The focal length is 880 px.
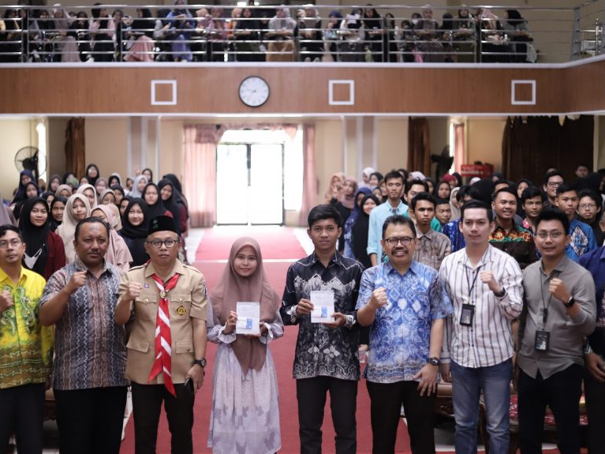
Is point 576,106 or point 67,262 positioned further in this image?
point 576,106

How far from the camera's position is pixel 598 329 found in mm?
4468

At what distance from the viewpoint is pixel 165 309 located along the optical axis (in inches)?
171

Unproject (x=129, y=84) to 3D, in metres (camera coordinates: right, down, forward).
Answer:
(-3.09, -2.54, 15.73)

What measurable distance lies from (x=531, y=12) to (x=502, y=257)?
16.5 meters

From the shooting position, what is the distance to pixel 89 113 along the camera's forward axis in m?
15.8

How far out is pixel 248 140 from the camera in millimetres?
22344

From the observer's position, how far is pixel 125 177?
19.3 meters

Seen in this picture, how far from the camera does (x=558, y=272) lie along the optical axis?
440 centimetres

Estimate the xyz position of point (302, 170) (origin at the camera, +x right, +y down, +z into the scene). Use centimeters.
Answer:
(0, -140, 2185)

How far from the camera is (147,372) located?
432cm

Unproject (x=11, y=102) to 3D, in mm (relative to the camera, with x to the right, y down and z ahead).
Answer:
(-5213, -2232, 15703)

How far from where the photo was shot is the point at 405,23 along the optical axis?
645 inches

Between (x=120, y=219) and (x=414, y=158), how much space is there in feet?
36.2

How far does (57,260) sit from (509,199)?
3682mm

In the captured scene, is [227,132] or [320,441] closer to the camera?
[320,441]

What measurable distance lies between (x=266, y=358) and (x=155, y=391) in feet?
1.96

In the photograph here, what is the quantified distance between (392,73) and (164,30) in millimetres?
4117

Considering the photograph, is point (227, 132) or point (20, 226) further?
point (227, 132)

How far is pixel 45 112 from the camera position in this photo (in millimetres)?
15744

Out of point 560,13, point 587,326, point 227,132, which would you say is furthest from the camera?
point 227,132

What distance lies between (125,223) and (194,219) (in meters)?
13.8

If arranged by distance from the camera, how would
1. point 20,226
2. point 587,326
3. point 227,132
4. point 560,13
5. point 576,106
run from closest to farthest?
point 587,326 < point 20,226 < point 576,106 < point 560,13 < point 227,132
